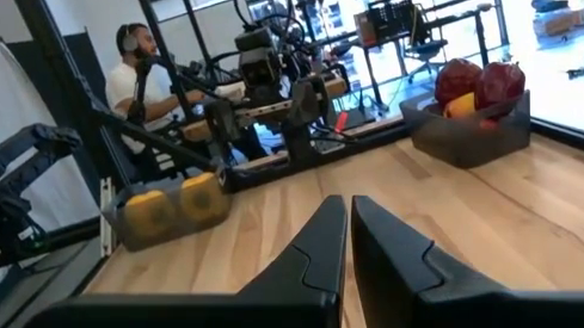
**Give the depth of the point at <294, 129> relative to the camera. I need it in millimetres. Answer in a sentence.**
It's roughly 757 mm from the lens.

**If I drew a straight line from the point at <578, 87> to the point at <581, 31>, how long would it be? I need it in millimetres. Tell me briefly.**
Somewhere around 888 mm.

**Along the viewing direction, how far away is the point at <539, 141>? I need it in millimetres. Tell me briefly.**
558 mm.

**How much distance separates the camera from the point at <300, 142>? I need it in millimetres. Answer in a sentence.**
I'd estimate 762 mm.

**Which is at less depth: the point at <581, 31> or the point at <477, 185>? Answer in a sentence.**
The point at <477, 185> is nearer.

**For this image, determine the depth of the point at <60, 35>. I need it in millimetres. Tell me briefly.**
694 mm or so.

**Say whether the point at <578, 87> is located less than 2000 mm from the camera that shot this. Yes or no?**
No.

